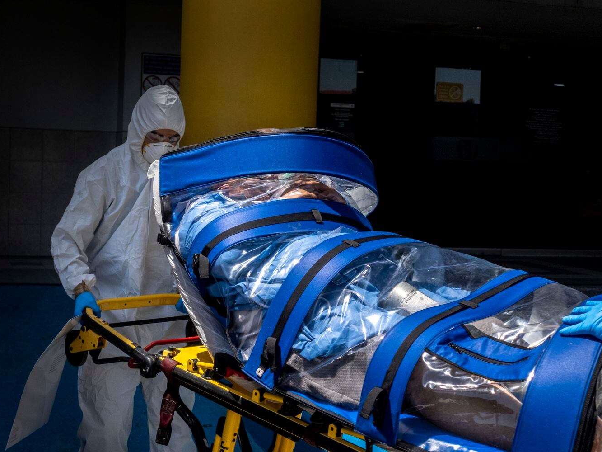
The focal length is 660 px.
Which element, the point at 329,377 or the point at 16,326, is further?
the point at 16,326

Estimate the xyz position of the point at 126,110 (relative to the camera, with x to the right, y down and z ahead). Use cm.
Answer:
(-171, -113, 637)

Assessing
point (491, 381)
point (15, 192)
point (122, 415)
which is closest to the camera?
point (491, 381)

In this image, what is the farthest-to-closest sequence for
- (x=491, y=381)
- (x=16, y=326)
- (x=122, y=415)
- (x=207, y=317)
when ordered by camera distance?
(x=16, y=326), (x=122, y=415), (x=207, y=317), (x=491, y=381)

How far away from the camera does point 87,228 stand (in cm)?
253

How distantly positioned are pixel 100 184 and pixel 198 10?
1.70 m

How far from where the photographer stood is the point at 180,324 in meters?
2.76

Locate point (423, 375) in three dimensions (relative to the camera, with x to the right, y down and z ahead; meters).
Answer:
(0.25, 0.31, 1.36)

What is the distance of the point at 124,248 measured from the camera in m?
2.59

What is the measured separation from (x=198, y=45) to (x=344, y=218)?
2.33 metres

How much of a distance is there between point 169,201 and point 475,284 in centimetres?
96

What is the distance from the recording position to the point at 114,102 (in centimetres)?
699

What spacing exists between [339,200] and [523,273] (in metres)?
0.61

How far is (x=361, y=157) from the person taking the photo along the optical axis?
2.10m

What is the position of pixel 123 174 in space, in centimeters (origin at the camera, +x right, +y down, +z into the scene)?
(-71, -21, 263)

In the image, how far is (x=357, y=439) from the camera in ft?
5.02

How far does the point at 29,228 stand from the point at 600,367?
659cm

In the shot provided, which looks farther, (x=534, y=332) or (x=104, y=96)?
(x=104, y=96)

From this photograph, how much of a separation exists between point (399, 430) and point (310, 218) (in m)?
0.68

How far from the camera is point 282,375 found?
155cm

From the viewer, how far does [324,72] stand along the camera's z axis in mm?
7905

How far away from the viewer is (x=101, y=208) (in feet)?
8.47
